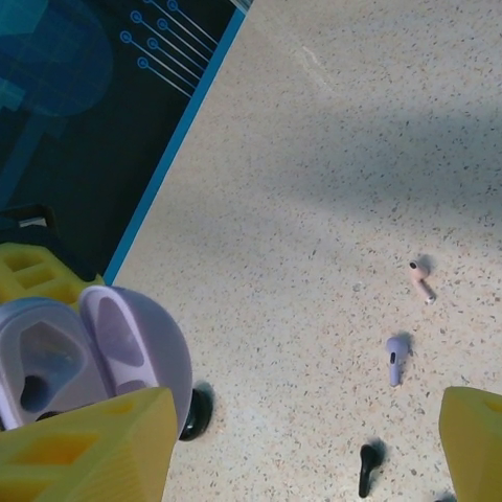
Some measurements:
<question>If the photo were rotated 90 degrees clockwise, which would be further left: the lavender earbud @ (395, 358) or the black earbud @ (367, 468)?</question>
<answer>the black earbud</answer>
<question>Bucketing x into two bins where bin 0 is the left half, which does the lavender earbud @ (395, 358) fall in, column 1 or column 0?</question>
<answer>column 1</answer>
